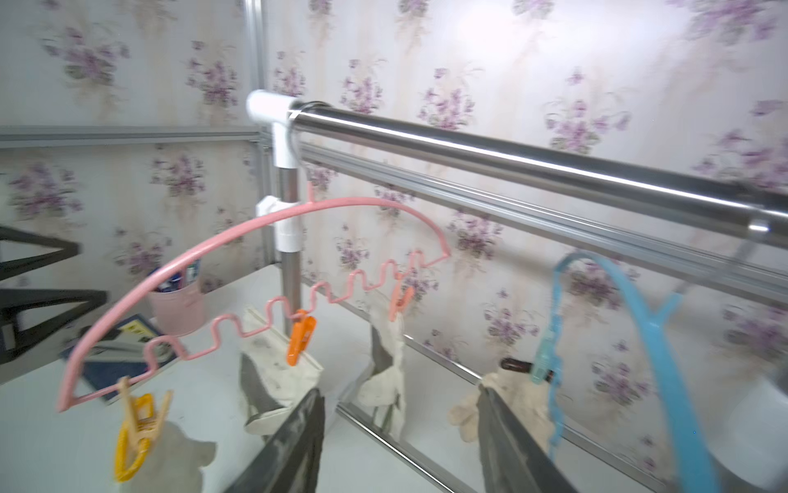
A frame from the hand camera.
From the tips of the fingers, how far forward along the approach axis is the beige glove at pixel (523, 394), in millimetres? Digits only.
170

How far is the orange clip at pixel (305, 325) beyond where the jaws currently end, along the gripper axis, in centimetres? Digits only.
18.8

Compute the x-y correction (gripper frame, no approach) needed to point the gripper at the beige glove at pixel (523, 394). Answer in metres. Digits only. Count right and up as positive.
(+0.157, -0.223)

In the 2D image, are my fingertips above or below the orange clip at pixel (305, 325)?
below

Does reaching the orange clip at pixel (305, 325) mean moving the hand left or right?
left

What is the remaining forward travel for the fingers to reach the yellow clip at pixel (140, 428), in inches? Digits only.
3.2

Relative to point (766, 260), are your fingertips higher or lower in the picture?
lower

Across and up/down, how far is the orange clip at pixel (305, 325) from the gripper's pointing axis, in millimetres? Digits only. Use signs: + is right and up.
(-110, -137)

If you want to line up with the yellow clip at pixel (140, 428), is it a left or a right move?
left

